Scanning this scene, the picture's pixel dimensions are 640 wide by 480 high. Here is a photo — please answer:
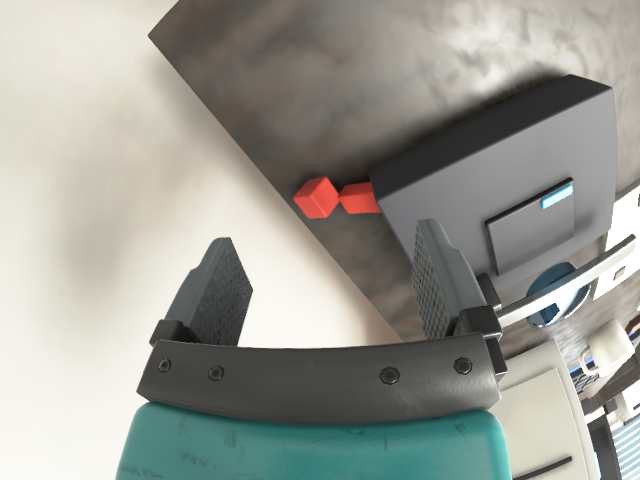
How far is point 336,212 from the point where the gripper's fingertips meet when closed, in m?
0.101

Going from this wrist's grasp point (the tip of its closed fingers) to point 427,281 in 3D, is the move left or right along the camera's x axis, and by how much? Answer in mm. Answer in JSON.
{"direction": "right", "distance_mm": 40}

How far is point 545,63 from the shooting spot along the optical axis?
0.420 feet

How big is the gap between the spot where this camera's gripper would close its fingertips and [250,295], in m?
0.046

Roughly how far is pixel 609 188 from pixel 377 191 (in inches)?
8.04

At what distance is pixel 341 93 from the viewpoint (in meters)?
0.167

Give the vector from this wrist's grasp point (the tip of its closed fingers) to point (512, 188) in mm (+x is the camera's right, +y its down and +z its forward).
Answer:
(123, -43, 16)

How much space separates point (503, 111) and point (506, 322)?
0.498 feet

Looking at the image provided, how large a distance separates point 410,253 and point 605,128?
18.1 centimetres

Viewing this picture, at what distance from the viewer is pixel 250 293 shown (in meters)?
0.143

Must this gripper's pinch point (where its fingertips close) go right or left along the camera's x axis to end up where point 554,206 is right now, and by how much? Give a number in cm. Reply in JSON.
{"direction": "right", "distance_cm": 16.3}

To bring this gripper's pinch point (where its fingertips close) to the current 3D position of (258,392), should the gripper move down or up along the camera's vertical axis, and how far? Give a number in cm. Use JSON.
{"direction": "down", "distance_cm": 2.7}

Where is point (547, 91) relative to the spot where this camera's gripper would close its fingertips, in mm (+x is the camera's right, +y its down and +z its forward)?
(162, -117, -1)

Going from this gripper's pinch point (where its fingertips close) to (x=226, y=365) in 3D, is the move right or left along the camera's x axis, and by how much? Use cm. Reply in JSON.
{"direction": "left", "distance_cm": 2.7}

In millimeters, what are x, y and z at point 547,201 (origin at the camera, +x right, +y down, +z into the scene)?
(153, -26, 139)

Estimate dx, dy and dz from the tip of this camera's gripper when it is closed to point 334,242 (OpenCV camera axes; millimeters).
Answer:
(10, -7, 115)

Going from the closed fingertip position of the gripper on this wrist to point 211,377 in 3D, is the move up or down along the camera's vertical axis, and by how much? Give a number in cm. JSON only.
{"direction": "down", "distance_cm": 2.6}

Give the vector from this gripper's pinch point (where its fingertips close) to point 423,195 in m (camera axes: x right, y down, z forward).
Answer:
(0.060, -0.036, 0.025)

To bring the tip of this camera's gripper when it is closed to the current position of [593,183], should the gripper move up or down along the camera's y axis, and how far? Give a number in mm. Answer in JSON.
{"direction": "up", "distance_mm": 53}

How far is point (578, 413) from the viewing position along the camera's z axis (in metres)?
0.229
